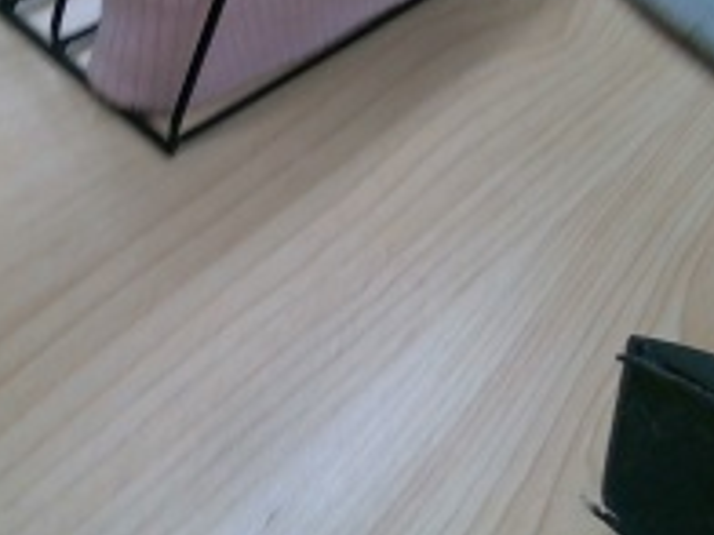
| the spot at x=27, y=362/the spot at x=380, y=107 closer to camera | The spot at x=27, y=362 |
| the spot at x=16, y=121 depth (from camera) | 24.1 cm |
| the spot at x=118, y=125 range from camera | 24.5 cm |
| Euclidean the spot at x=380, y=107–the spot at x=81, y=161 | 9.8 cm |
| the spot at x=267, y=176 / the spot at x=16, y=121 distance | 8.3 cm |
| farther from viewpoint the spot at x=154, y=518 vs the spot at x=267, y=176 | The spot at x=267, y=176 |
